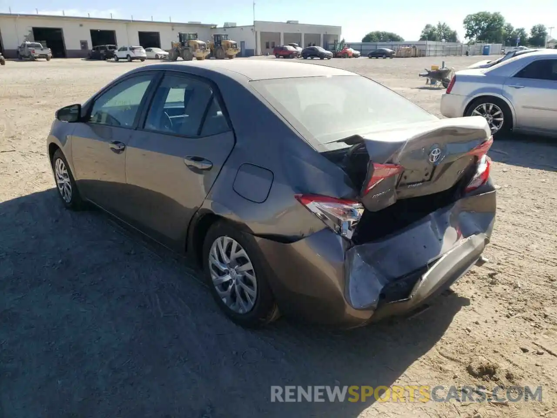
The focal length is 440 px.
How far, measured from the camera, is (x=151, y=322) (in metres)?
3.15

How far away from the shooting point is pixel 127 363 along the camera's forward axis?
9.05 feet

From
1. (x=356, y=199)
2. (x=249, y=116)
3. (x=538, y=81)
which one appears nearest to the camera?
(x=356, y=199)

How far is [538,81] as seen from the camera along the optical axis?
26.3ft

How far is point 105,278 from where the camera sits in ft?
12.2

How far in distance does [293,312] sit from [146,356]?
991 mm

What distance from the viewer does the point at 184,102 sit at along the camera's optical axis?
347cm

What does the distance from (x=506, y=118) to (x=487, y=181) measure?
6.06 m

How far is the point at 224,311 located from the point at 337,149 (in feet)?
4.65

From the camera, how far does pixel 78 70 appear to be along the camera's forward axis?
29.8 metres

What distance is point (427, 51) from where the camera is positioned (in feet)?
217

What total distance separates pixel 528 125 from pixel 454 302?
6.24 metres

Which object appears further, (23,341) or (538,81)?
(538,81)

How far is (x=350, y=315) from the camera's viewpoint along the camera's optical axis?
7.98 feet

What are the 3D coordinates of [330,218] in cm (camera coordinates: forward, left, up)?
(238, -28, -5)

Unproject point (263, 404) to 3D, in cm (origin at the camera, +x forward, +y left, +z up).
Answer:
(247, 8, -109)

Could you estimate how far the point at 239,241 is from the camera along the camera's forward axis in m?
2.80

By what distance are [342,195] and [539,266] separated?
96.5 inches

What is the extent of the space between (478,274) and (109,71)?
99.9 ft

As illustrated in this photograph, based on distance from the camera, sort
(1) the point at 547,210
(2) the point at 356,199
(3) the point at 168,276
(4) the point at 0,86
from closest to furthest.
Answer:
(2) the point at 356,199 < (3) the point at 168,276 < (1) the point at 547,210 < (4) the point at 0,86

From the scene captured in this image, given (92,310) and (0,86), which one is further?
(0,86)

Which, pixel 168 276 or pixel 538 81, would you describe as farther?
pixel 538 81

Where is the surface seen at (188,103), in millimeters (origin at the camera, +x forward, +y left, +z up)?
(3404, 691, 804)
